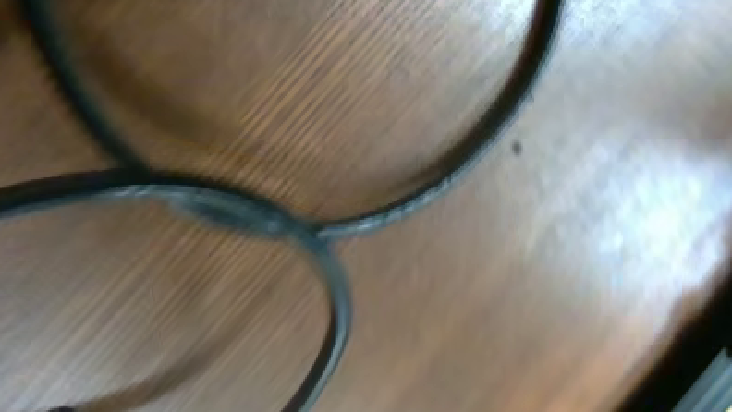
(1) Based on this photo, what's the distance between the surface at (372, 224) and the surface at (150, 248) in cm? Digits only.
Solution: 6.4
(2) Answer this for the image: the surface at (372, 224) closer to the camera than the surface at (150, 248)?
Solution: No.
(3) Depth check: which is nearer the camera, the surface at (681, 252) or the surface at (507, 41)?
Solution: surface at (507, 41)
